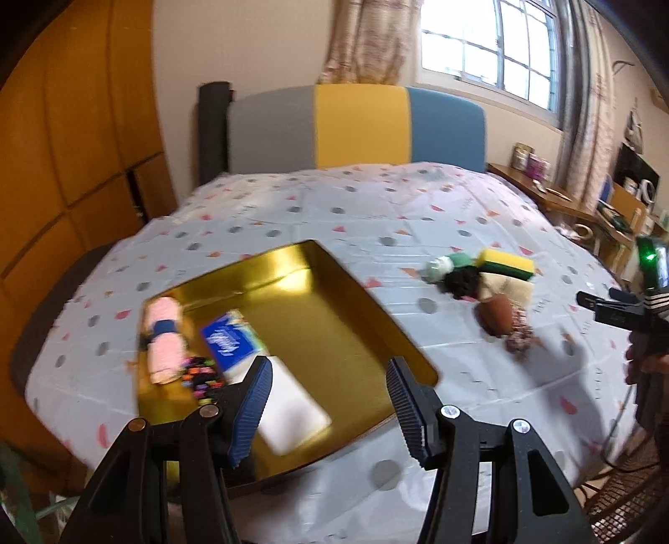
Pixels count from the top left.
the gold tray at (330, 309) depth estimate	342 mm
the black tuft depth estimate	341 mm
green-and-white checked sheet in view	nope
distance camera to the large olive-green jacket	not in the image
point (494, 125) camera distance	981 mm
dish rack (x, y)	not visible
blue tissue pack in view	yep
